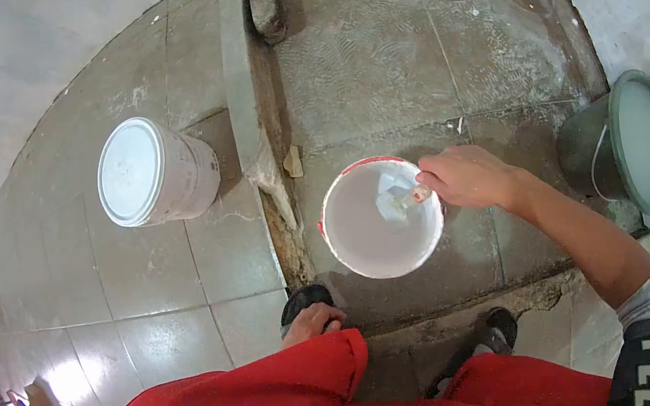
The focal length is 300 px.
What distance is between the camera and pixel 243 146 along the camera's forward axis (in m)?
0.547

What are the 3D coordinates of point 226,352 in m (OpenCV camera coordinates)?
(-0.242, 0.340, 0.613)

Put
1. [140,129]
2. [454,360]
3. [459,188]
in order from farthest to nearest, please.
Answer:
[454,360] → [140,129] → [459,188]

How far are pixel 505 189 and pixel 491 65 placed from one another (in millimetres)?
449

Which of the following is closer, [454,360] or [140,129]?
[140,129]

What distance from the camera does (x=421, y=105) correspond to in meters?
0.594

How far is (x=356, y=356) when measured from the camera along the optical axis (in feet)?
1.346

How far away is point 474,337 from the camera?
0.499 meters

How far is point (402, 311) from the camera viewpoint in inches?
23.41

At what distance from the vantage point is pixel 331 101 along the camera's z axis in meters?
0.617

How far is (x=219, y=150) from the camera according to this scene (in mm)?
604

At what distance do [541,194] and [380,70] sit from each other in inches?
18.03

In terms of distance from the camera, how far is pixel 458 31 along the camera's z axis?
0.579 metres

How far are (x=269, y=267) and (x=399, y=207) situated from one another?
0.283 m

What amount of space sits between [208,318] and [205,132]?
1.355 feet

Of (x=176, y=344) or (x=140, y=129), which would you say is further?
(x=176, y=344)

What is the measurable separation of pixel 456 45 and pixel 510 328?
2.099ft

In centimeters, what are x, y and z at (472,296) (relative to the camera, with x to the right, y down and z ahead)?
(31.5, 20.2, 57.0)

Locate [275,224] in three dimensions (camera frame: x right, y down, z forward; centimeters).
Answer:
(-10.4, 4.4, 61.5)

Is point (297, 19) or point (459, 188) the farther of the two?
point (297, 19)

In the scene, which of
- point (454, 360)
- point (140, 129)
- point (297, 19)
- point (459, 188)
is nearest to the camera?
point (459, 188)

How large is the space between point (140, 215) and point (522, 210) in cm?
53.7

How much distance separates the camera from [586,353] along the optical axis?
1.505 ft
